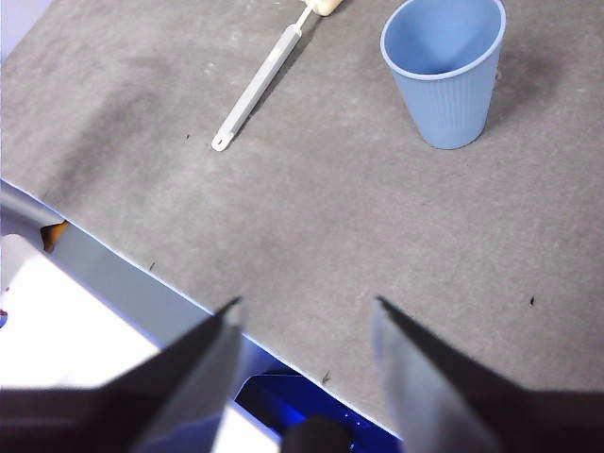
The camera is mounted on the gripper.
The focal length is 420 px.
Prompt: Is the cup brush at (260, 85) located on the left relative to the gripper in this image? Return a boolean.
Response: True

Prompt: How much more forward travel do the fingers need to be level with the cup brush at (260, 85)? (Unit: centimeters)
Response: 38.6 centimeters.

